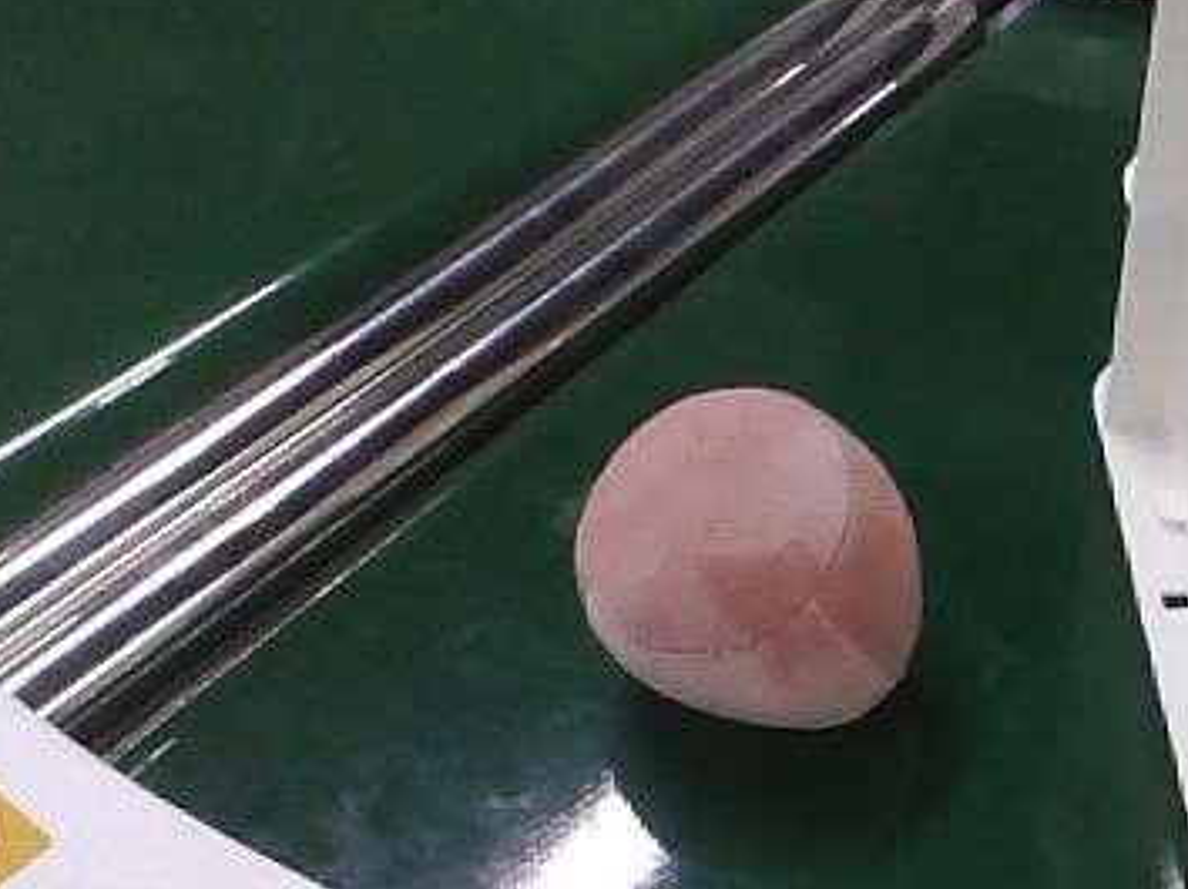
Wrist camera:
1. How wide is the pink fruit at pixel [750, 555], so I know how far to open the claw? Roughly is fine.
Maybe 0.08 m.
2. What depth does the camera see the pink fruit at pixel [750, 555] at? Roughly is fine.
Maybe 0.39 m.
